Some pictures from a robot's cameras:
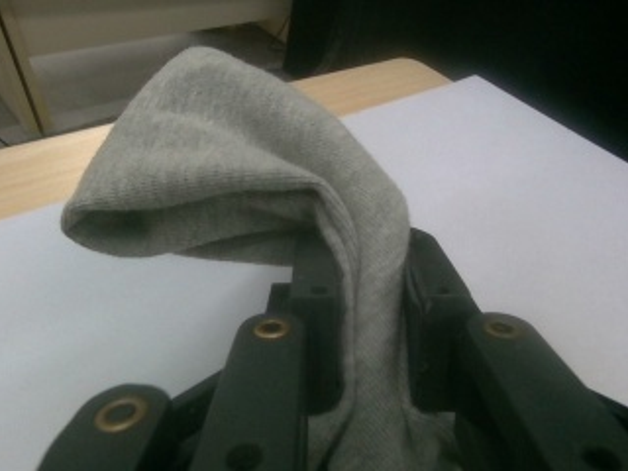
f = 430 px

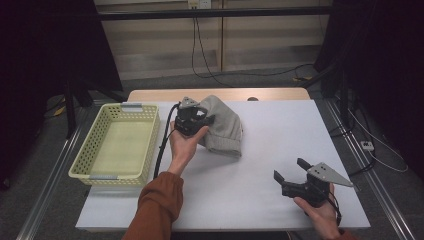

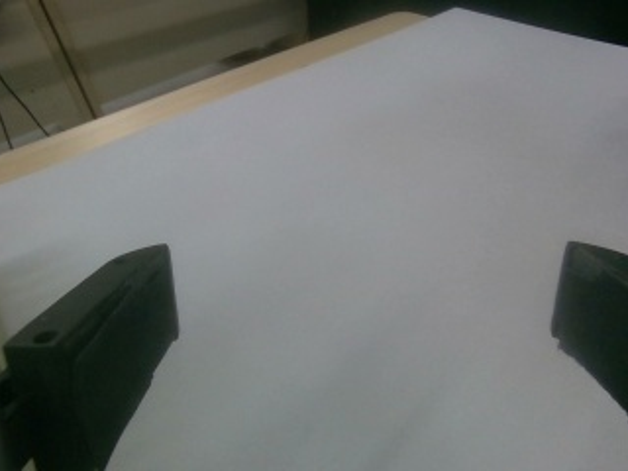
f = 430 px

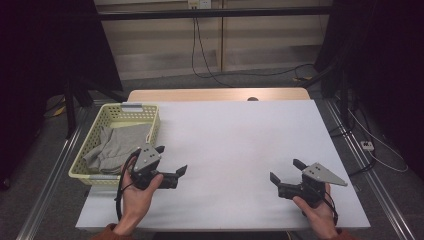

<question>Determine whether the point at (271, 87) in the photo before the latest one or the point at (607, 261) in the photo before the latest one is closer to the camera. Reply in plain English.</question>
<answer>Going with the point at (607, 261) in the photo before the latest one.</answer>
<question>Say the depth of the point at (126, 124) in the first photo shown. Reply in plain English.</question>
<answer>Close to 9.4 centimeters.</answer>
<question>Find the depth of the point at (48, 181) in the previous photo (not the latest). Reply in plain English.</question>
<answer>34.8 centimeters.</answer>
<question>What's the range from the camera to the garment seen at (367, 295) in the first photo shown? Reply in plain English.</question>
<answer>Looks like 9.4 centimeters.</answer>
